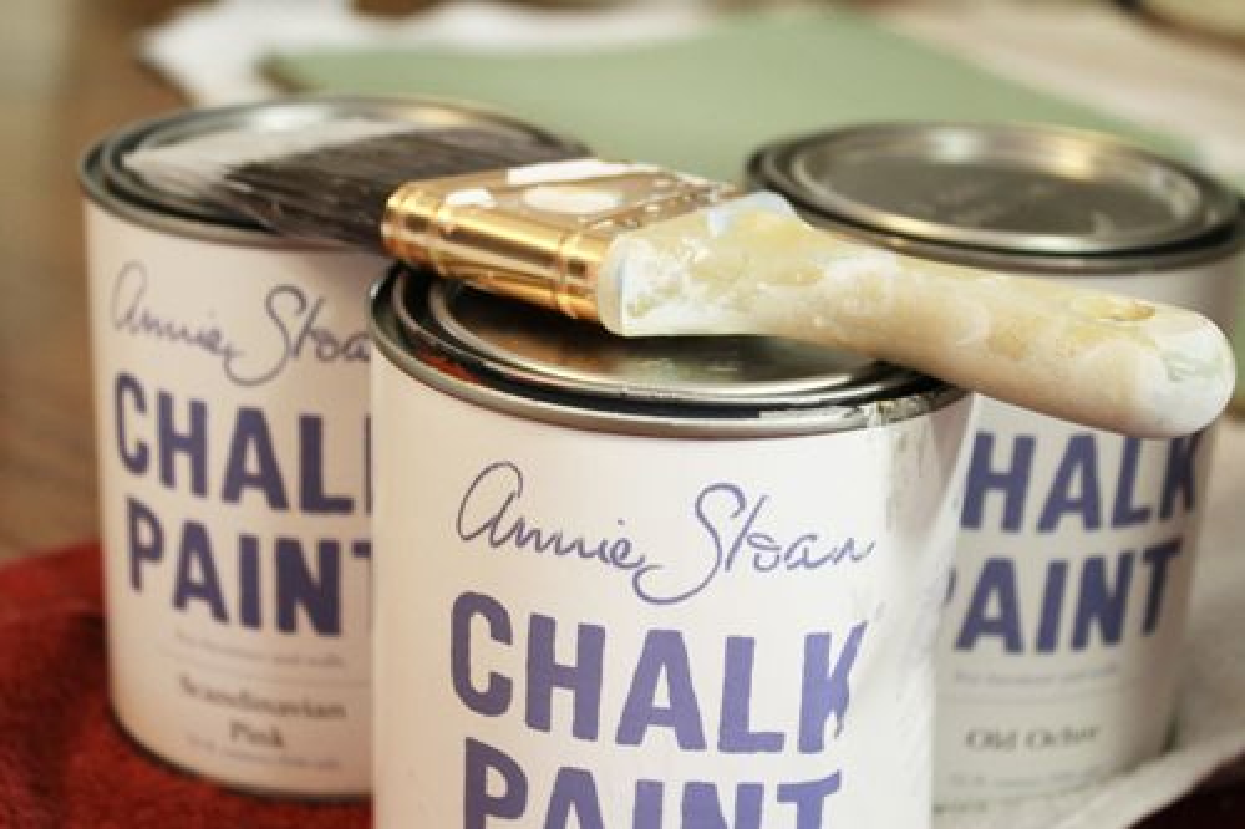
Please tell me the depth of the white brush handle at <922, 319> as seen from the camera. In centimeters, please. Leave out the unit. 56.5
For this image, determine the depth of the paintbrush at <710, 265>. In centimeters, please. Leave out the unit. 57.3
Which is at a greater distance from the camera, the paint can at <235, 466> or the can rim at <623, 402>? paint can
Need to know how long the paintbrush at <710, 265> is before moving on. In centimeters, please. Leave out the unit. 20.6
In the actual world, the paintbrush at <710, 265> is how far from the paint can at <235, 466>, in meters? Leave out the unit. 0.142
